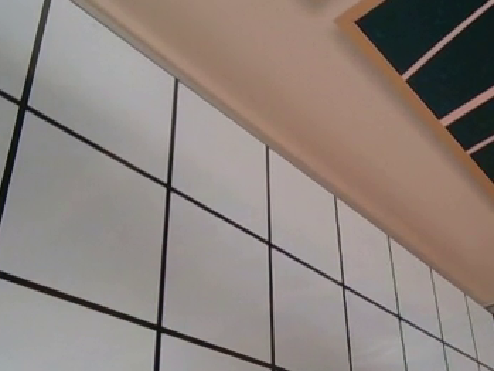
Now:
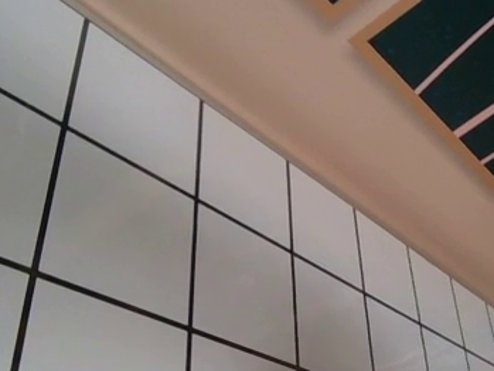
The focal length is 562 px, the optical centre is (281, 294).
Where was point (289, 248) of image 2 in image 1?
[267, 239]
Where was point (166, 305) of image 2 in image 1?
[133, 302]
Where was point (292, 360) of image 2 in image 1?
[267, 358]
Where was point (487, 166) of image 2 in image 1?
[473, 156]
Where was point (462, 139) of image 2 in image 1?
[448, 128]
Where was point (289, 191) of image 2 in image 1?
[268, 179]
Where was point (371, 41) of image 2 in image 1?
[358, 23]
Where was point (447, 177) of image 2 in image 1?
[432, 167]
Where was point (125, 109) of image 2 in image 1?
[92, 88]
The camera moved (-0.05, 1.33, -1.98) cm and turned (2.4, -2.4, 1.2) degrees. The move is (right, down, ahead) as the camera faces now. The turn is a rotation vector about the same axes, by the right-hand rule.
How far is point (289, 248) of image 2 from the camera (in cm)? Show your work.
Same point in image 1: (267, 239)
Lens distortion: small
With the camera's turn undone = (267, 239) rotated by (-2.4, 2.4, -1.2) degrees = (290, 263)
Disparity in y = 263 - 248 = 15 px
Pixels from centre = 263 - 294 = -31 px
Depth = (focal length · move down - pixels from centre · move ahead) / disparity = (562 · 1.33 - (-31) · (-1.98)) / 15 = (747.46 - 61.38) / 15 = 686.08 / 15 = 45.7 cm
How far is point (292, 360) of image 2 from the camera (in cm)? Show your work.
Same point in image 1: (267, 358)
Lens distortion: small
With the camera's turn undone = (267, 358) rotated by (-2.4, 2.4, -1.2) degrees = (292, 382)
Disparity in y = 382 - 360 = 22 px
Pixels from centre = 382 - 294 = 88 px
Depth = (focal length · move down - pixels from centre · move ahead) / disparity = (562 · 1.33 - 88 · (-1.98)) / 22 = (747.46 - (-174.24)) / 22 = 921.7 / 22 = 41.9 cm
